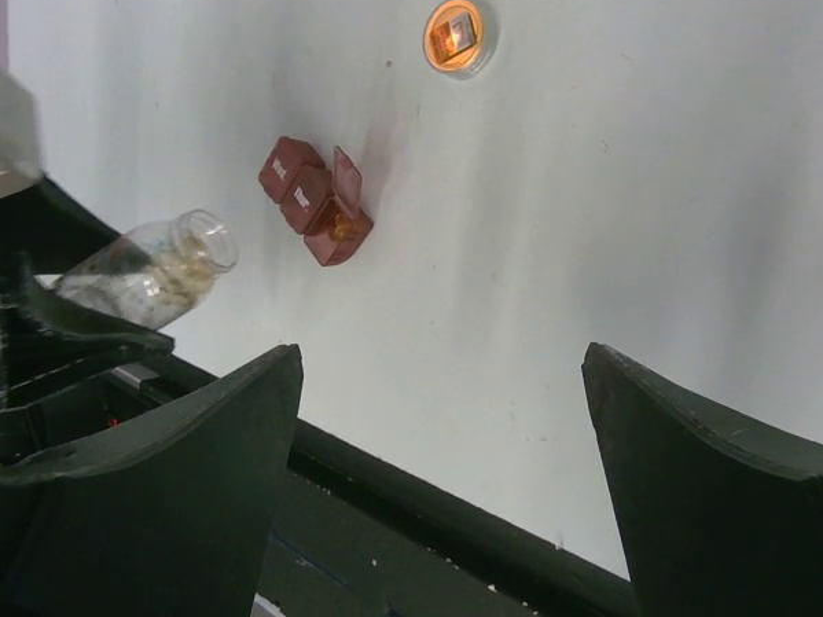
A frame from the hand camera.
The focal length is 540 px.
Measured at the fingertips, my distance to the bottle near 160,270 is 180 millimeters.
